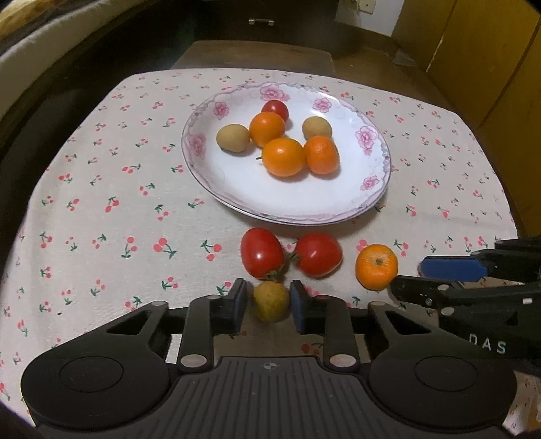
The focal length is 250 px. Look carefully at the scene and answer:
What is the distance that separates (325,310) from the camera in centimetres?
10.1

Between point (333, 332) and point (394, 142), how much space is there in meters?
0.27

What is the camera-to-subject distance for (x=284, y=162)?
19.5 cm

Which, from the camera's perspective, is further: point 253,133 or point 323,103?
point 323,103

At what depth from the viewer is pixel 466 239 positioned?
0.691 ft

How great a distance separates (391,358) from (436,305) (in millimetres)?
90

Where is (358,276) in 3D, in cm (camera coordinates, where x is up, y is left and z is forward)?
(-3.6, -6.5, 17.7)

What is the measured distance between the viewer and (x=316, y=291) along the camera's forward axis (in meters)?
0.18

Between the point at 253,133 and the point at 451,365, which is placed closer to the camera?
the point at 451,365

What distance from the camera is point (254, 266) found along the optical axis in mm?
162

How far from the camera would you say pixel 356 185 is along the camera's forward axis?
21.0 centimetres

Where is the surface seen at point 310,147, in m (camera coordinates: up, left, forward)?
(0.067, -0.034, 0.201)

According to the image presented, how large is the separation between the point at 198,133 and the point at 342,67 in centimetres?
98.6

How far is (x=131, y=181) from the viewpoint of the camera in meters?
0.20

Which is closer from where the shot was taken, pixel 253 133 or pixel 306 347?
pixel 306 347

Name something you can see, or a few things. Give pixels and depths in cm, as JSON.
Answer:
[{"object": "cherry-print tabletop", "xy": [101, 188], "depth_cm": 19.5}, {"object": "small yellow-brown fruit", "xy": [271, 300], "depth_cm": 14.6}, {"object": "flowered plate", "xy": [368, 182], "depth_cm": 20.1}]

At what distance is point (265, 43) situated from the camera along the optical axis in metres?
0.40

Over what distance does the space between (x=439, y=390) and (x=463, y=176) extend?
0.32m
